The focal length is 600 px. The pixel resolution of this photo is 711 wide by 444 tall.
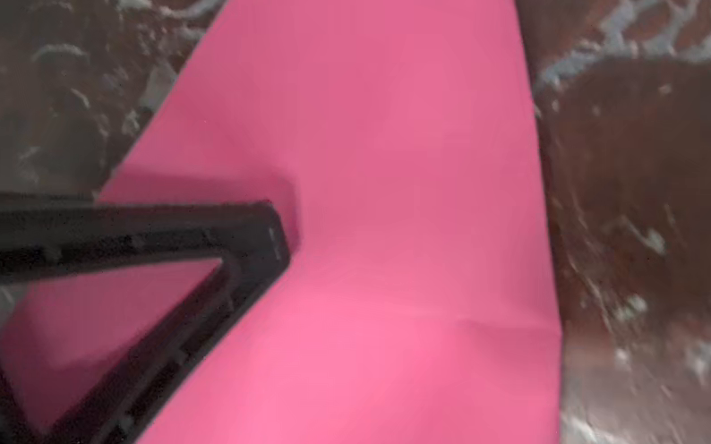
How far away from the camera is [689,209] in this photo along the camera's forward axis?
0.402 ft

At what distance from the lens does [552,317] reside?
0.446 ft

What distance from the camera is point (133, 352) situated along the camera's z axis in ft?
0.456

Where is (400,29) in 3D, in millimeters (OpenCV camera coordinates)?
(11, -41, 136)

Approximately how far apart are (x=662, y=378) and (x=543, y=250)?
3.8cm

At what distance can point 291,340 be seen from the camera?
160mm

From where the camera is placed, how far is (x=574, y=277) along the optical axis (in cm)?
13.3

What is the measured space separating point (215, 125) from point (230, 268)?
35 mm

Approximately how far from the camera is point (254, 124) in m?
0.152

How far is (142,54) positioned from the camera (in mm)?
162

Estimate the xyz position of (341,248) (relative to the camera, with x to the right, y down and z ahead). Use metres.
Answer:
(-0.002, 0.006, 0.149)

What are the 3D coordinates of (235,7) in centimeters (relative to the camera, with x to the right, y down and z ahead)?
(-2.8, -4.9, 15.0)

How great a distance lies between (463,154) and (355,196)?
28 mm

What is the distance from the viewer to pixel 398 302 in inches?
5.83

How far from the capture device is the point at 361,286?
0.150 m

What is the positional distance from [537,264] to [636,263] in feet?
0.071
